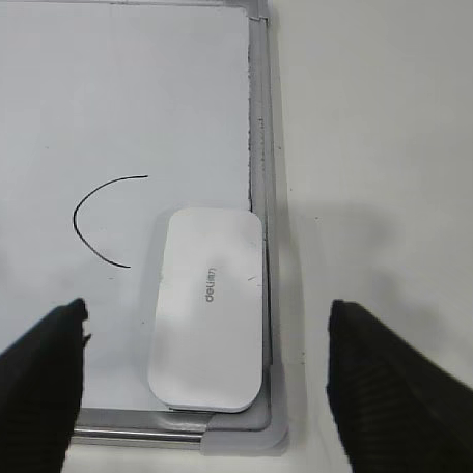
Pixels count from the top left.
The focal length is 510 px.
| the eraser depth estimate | 29 centimeters |
